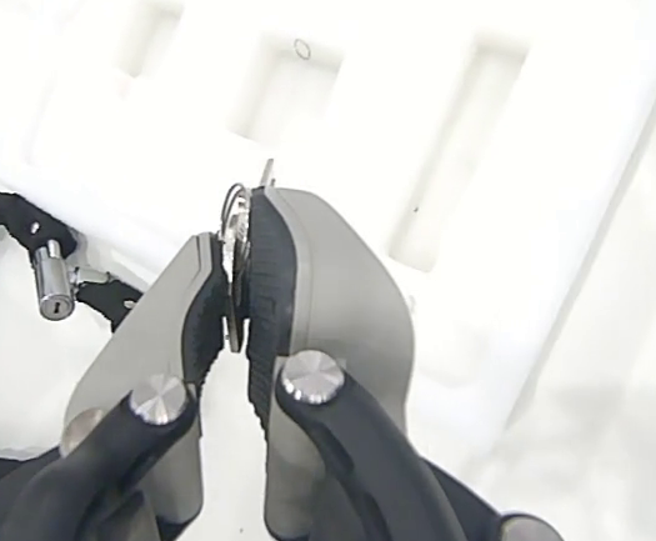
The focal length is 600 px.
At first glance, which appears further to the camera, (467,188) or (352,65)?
(352,65)

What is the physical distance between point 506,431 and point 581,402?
0.104 ft

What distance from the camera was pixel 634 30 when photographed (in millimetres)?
221

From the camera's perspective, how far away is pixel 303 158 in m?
0.268

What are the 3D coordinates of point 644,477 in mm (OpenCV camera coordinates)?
(119, 79, 241)

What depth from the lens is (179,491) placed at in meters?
0.087

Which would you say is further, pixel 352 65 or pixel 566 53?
pixel 352 65

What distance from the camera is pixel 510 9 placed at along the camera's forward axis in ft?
0.787

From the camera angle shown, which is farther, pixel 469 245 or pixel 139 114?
pixel 139 114

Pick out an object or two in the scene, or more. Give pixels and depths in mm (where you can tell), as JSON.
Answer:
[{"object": "shiny lock barrel", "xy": [53, 286], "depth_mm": 301}, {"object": "key", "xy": [231, 225]}]

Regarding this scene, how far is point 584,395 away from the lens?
25.1cm

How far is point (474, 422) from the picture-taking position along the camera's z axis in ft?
0.752

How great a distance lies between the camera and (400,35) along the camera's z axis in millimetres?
256

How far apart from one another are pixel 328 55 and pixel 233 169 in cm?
6.8

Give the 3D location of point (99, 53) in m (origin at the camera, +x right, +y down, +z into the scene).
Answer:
(-0.129, -0.119, 0.314)

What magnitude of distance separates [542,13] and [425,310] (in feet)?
0.409

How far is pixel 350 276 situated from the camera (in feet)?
0.334

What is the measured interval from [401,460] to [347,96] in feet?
0.691
